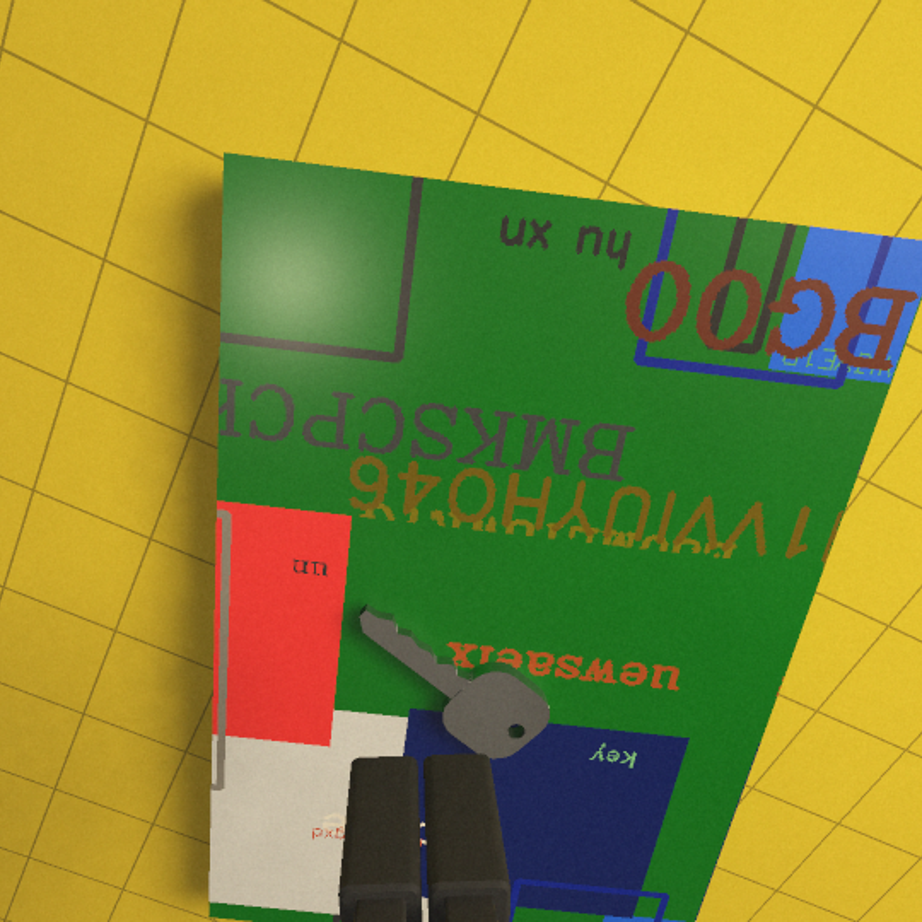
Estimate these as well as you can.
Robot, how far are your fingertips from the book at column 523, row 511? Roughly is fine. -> 6cm
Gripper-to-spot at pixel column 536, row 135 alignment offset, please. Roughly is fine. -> Right 2cm, up 9cm
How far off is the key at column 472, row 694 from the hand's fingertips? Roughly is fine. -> 5cm
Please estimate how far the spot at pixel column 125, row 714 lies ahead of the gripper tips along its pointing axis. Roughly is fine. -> 7cm
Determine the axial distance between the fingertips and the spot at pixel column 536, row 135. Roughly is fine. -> 6cm
